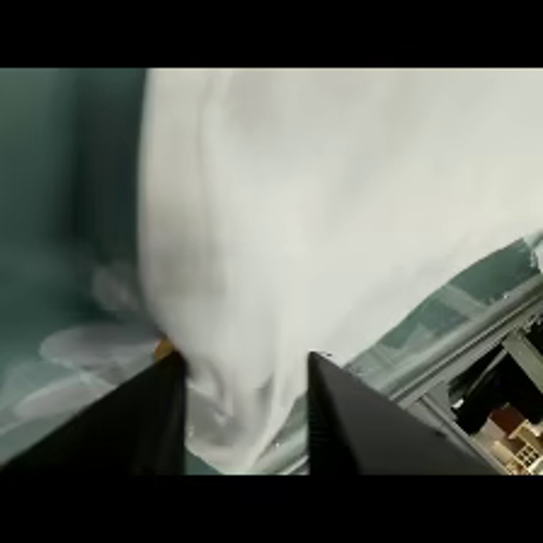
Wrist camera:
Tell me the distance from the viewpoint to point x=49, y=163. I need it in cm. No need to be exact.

about 11 cm

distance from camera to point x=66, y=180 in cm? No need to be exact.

about 11 cm

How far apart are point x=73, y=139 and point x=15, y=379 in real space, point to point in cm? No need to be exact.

about 7 cm

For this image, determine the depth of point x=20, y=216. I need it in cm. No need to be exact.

about 11 cm

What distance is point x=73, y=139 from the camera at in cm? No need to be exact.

about 11 cm

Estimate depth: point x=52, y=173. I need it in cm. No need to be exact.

about 11 cm

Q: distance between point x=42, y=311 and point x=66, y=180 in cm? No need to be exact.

about 4 cm

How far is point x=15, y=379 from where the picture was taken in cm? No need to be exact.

about 15 cm

